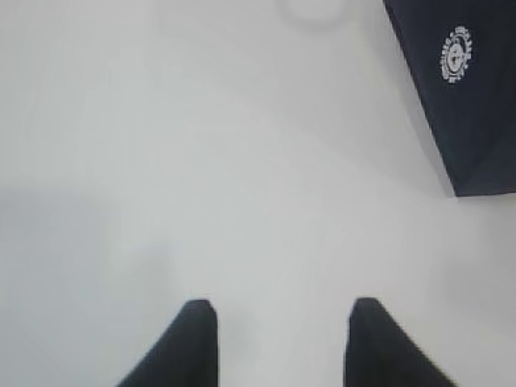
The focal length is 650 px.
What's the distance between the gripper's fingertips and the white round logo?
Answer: 31.4 centimeters.
